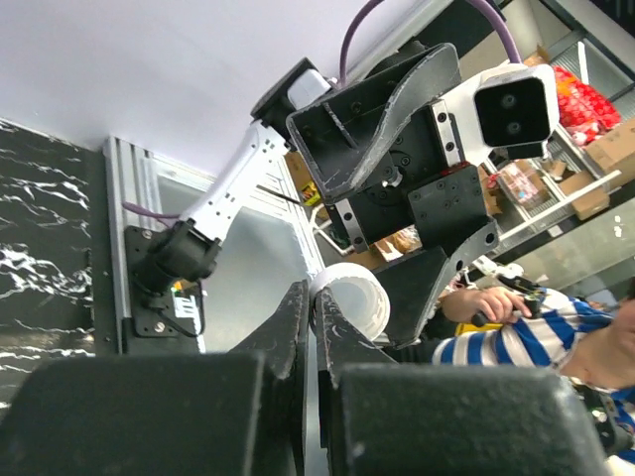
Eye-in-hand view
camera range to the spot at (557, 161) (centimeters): 333
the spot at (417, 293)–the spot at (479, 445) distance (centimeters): 20
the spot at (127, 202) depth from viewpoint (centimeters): 68
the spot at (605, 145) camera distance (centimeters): 296
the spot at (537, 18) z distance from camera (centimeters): 371
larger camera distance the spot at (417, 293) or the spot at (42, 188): spot at (42, 188)
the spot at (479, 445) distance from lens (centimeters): 3
